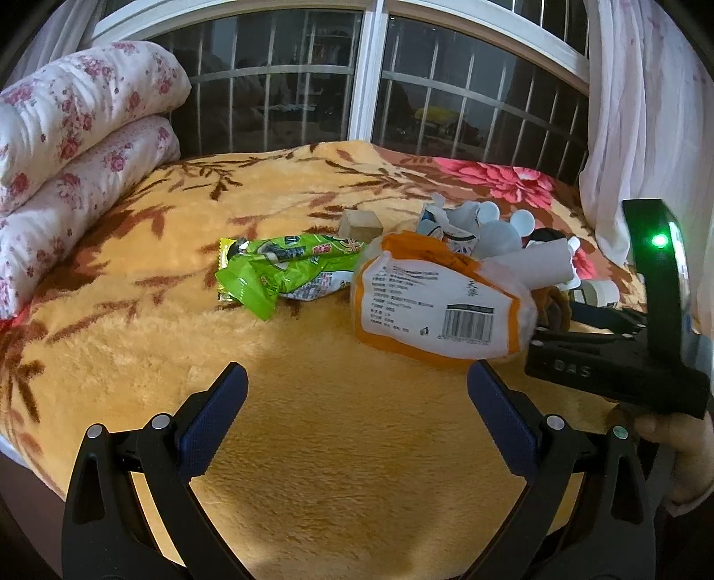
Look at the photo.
(1) What's farther from the viewpoint: the surface at (561, 139) or the surface at (425, 350)?
Solution: The surface at (561, 139)
(2) I'm trying to figure out if the surface at (377, 307) or the surface at (431, 121) is closer to the camera. Which?
Solution: The surface at (377, 307)
(3) How far apart, point to point, are the surface at (431, 121) and the surface at (425, 350) in mm?
Solution: 734 millimeters
(4) Tell me the distance from the viewpoint to the surface at (209, 244). Answer in mm.
Solution: 258 millimeters
(5) How far does the camera sit from the surface at (458, 404) in mm?
Solution: 142 millimeters
(6) What distance is there between the surface at (525, 120) and the surface at (458, 404) in mm?
Solution: 904 millimeters
(7) depth of the surface at (525, 120)
Answer in mm.
Solution: 624 millimeters
